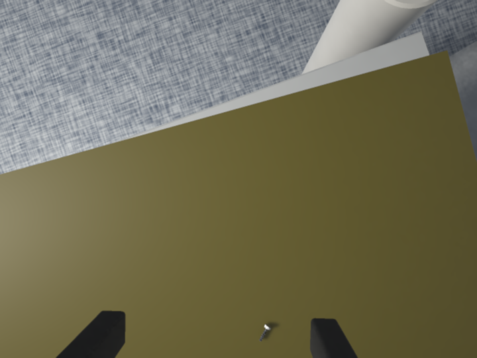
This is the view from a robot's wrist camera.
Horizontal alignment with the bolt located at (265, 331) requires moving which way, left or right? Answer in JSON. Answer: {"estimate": "right"}
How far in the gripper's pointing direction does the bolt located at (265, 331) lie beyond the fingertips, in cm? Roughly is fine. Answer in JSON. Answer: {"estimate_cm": 21}
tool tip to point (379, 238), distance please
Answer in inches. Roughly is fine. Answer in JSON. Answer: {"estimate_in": 10}
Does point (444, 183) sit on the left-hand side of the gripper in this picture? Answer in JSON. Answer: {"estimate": false}
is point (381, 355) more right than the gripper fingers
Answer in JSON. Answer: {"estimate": true}
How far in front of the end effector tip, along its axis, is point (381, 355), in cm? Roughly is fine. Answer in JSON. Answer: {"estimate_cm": 21}
